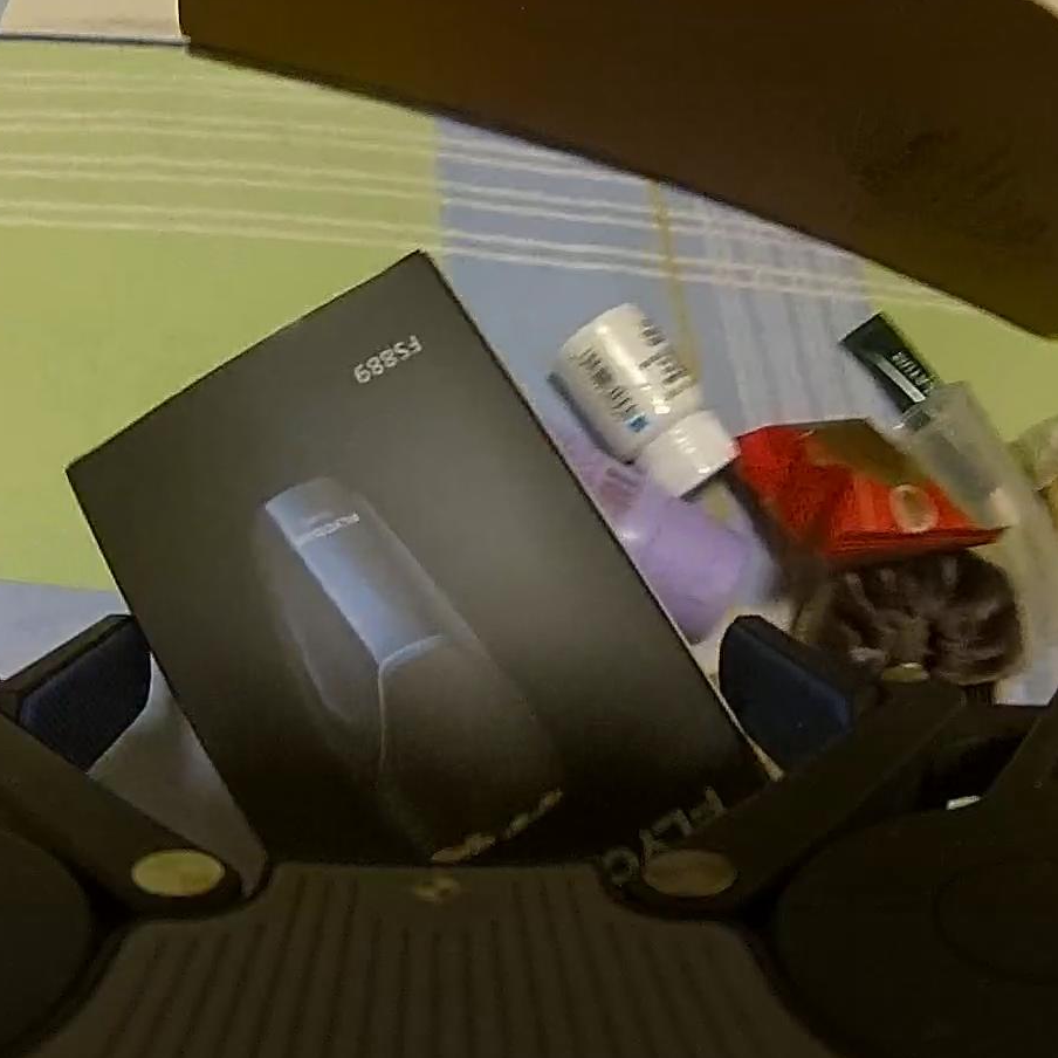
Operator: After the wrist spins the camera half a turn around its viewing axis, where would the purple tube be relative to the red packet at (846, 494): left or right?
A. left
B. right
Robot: B.
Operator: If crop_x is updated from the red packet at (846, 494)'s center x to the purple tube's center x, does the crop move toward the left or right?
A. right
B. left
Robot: B.
